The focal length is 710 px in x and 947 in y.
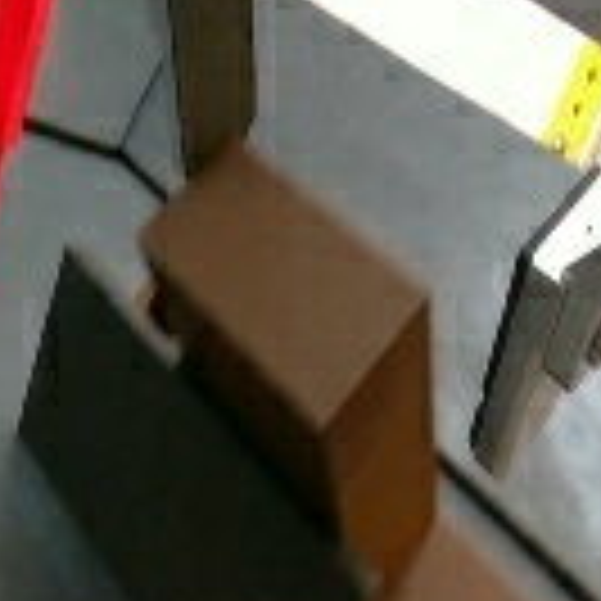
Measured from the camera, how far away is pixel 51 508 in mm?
197

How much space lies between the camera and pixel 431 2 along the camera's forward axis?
68.9 centimetres

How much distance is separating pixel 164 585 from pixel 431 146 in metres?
0.380

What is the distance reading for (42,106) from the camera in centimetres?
49.9

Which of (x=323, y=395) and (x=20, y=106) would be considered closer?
(x=323, y=395)

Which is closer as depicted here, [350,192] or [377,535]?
[377,535]

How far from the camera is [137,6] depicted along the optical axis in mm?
588

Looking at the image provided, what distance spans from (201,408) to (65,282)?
2.36 inches

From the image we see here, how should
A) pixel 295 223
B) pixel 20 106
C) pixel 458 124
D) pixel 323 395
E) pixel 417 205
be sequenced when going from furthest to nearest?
1. pixel 458 124
2. pixel 417 205
3. pixel 20 106
4. pixel 295 223
5. pixel 323 395

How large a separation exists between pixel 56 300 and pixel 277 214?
0.285 ft

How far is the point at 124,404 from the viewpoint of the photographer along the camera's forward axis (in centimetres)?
18.9

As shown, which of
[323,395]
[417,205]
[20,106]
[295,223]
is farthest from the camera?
[417,205]

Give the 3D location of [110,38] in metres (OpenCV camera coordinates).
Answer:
(-0.145, -0.149, 0.559)

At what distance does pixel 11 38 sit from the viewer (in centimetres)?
25.0

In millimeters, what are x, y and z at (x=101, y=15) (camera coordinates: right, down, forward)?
(-151, -160, 556)

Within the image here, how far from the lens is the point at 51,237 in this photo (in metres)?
0.361

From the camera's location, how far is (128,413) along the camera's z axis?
18.7 centimetres

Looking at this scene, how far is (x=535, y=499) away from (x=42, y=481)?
255 mm

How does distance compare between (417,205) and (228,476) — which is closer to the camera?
(228,476)

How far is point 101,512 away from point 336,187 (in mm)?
336

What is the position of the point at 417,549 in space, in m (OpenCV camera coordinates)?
(0.031, 0.049, 0.182)

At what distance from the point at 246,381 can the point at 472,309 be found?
1.001ft

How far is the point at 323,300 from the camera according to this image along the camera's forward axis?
141mm
